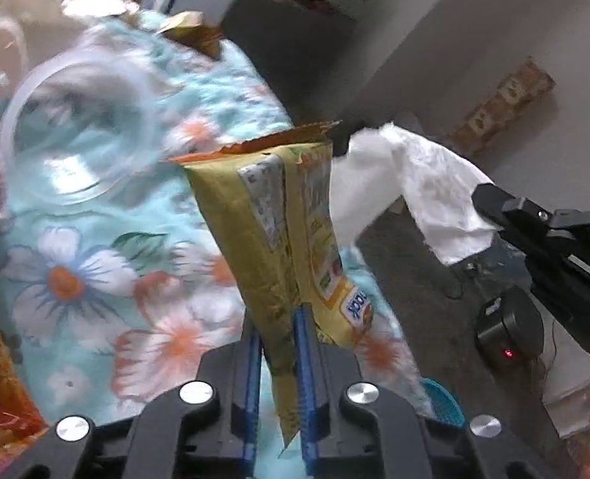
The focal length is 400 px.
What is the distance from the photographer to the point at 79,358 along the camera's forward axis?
148 mm

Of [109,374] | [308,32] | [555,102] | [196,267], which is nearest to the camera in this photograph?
[109,374]

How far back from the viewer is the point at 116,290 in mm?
177

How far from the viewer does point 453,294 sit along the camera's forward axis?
1.417 meters

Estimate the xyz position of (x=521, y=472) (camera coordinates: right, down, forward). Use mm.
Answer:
(44, 45, 57)

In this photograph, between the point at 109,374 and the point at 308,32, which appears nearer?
the point at 109,374

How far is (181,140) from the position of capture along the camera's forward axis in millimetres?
264

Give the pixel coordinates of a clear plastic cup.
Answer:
[85, 131]

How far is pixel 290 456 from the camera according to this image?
0.591 ft

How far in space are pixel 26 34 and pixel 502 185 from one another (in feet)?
6.124

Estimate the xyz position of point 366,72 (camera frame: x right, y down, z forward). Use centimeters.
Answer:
(27.6, -62.8, 139.1)

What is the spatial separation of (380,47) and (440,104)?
59.5 cm

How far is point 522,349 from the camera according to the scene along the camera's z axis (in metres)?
1.183

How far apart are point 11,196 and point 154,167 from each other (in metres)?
0.094

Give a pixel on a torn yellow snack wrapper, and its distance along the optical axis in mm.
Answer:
(278, 215), 114 mm

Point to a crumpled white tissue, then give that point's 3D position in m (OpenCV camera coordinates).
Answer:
(426, 189), at (0.069, -0.026, 0.199)

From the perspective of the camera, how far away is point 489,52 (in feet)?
5.155

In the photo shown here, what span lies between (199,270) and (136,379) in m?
0.074

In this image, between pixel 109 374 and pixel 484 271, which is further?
pixel 484 271

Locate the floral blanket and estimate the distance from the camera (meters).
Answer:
[91, 266], 0.175 meters

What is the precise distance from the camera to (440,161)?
0.637 feet
